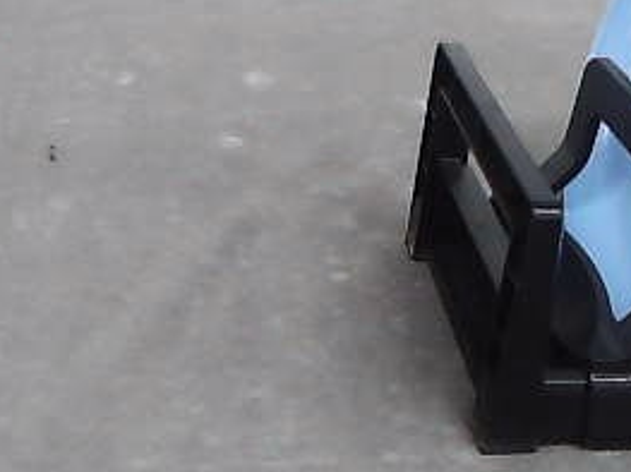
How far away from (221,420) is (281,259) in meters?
0.10

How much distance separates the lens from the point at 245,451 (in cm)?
30.3

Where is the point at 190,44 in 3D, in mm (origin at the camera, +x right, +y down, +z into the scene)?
(-66, -101, 579)

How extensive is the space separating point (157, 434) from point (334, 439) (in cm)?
5.1

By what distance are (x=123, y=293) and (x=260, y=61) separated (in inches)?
8.98

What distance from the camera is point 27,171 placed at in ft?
1.45

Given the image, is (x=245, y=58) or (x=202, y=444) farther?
(x=245, y=58)

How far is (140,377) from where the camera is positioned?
32.8 cm

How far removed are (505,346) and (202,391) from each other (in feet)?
0.30

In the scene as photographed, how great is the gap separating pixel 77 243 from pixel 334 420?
0.13 metres

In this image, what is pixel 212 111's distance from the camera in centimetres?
50.5

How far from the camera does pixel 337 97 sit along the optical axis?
0.53m

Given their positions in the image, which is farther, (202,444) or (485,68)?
(485,68)

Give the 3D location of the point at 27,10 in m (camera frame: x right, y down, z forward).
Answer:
(-0.160, -0.125, 0.608)

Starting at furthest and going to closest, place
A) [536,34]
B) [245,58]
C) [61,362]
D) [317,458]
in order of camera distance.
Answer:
[536,34]
[245,58]
[61,362]
[317,458]

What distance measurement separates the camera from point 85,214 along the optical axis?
41.4 cm

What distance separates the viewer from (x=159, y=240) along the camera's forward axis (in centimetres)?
40.1

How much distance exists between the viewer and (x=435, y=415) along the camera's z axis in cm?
32.4

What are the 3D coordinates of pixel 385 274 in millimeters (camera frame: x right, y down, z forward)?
(25, 14, 393)

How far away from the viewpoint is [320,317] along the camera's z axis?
365 mm

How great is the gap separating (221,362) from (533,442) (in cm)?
9.7

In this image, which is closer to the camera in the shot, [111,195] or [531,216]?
[531,216]

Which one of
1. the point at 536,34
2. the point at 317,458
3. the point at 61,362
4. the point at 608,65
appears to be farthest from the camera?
the point at 536,34
